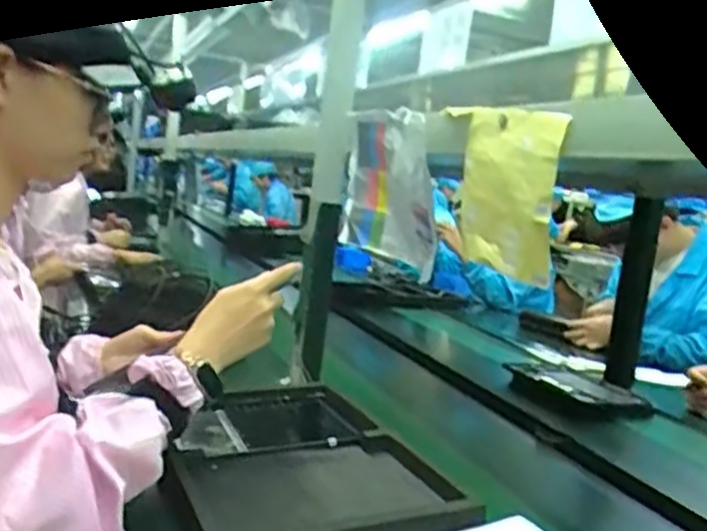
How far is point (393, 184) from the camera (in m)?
0.987
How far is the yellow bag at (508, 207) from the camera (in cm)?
74.0
